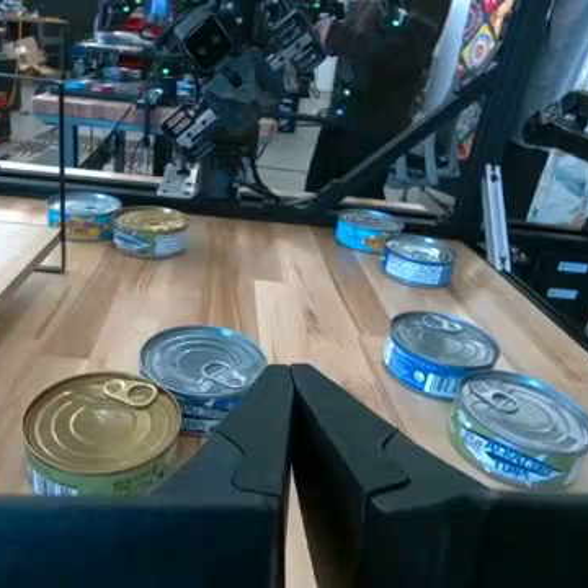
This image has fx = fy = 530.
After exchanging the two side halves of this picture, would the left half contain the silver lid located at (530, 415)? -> Yes
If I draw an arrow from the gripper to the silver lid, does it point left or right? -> Right
